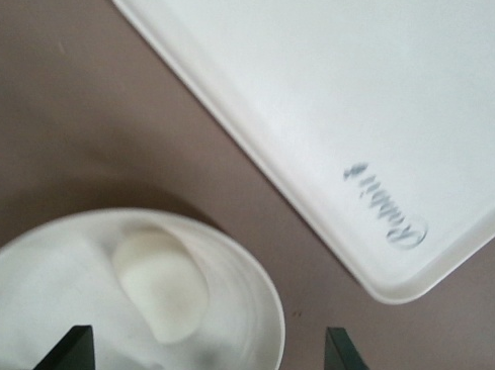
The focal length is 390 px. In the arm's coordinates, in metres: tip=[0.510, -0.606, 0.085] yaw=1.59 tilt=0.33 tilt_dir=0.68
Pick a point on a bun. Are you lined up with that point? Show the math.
Bun: at (160, 284)
Spot straight below the gripper: (189, 262)
Error right in the picture ≈ -0.019 m
Error up in the picture ≈ -0.011 m
Picture right, in the arm's axes = (cos(yaw), sin(yaw)) = (cos(1.59), sin(1.59)) = (-0.019, 1.000)
Picture up, in the arm's axes = (-sin(yaw), cos(yaw)) = (-1.000, -0.019)
Move = error right × picture right + error up × picture up = -0.019 × (-0.019, 1.000) + (-0.011) × (-1.000, -0.019) = (0.011, -0.019) m
Target = tip + move = (0.510, -0.606) + (0.011, -0.019) = (0.521, -0.625) m
Length of the move = √(0.011² + (-0.019)²) = 0.022 m
Lined up (within 0.02 m)? 0.022 ≥ 0.02, so no
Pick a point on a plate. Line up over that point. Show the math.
Plate: at (241, 299)
Spot straight below the gripper: (189, 262)
Error right in the picture ≈ 0.033 m
Error up in the picture ≈ -0.036 m
Picture right, in the arm's axes = (cos(yaw), sin(yaw)) = (cos(1.59), sin(1.59)) = (-0.019, 1.000)
Picture up, in the arm's axes = (-sin(yaw), cos(yaw)) = (-1.000, -0.019)
Move = error right × picture right + error up × picture up = 0.033 × (-0.019, 1.000) + (-0.036) × (-1.000, -0.019) = (0.035, 0.034) m
Target = tip + move = (0.510, -0.606) + (0.035, 0.034) = (0.545, -0.572) m
Length of the move = √(0.035² + 0.034²) = 0.049 m
Already lined up (within 0.02 m)? 0.049 ≥ 0.02, so no
